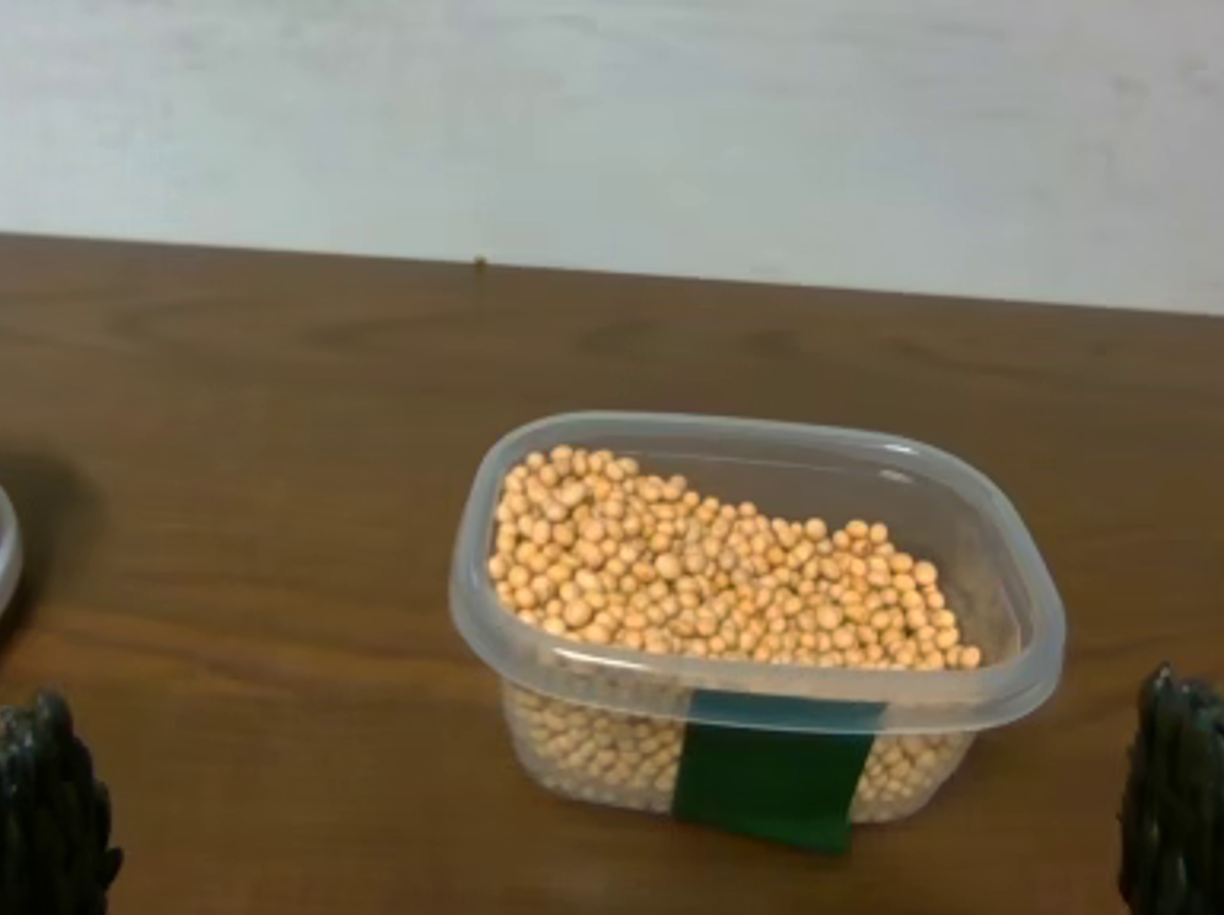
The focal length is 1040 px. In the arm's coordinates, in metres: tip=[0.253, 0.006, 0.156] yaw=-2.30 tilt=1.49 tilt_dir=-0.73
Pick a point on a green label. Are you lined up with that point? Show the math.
Green label: at (774, 757)
Going straight down, the gripper lands: below the picture
Offset right in the picture ≈ 0.052 m
Offset up in the picture ≈ 0.122 m
Picture right, in the arm's axes = (cos(yaw), sin(yaw)) = (cos(-2.30), sin(-2.30)) = (-0.666, -0.746)
Picture up, in the arm's axes = (-sin(yaw), cos(yaw)) = (0.746, -0.666)
Move = offset right × picture right + offset up × picture up = 0.052 × (-0.666, -0.746) + 0.122 × (0.746, -0.666) = (0.056, -0.120) m
Target = tip + move = (0.253, 0.006) + (0.056, -0.120) = (0.309, -0.114) m
Distance to move = √(0.056² + (-0.120)²) = 0.132 m
Lined up (within 0.02 m)? 0.132 ≥ 0.02, so no
